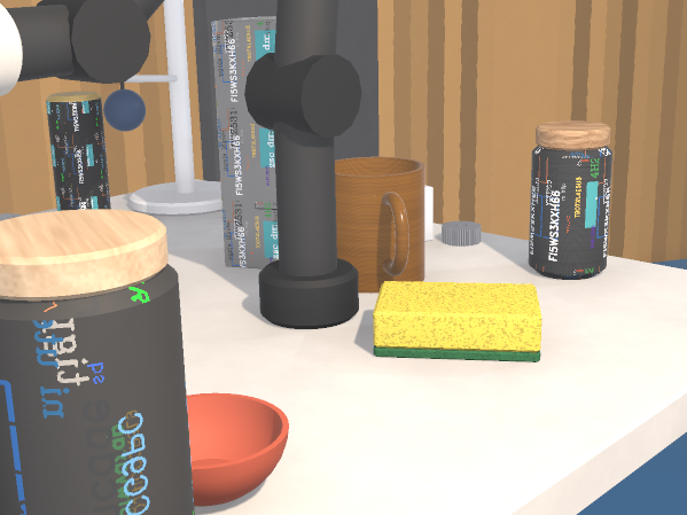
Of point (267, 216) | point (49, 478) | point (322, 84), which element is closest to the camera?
point (49, 478)

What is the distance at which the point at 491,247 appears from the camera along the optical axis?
0.867 metres

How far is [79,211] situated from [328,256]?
12.49 inches

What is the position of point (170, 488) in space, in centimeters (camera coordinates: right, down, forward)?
(-6.3, 8.4, 35.2)

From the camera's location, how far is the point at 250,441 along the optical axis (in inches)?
19.04

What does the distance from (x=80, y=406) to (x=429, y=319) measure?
12.62 inches

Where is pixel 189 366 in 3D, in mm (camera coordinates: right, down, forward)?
(-97, 69, 611)

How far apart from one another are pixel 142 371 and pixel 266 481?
15.7 cm

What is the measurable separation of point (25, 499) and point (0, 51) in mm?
275

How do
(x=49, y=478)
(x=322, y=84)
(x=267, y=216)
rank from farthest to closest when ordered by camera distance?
(x=267, y=216), (x=322, y=84), (x=49, y=478)

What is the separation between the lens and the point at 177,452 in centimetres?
35.5

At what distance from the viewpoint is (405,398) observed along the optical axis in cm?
56.0

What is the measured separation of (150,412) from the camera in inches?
13.29

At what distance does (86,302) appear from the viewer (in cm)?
31.7

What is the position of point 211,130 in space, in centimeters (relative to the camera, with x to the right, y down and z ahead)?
(-33.3, -32.2, 244.1)

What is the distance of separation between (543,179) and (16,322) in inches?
20.44

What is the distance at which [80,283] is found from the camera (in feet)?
1.032

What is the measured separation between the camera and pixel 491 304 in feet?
2.043

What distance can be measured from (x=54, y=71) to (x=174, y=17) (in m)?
0.458

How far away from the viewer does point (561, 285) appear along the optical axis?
75.8 centimetres

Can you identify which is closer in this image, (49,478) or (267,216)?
(49,478)

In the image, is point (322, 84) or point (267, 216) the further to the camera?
point (267, 216)
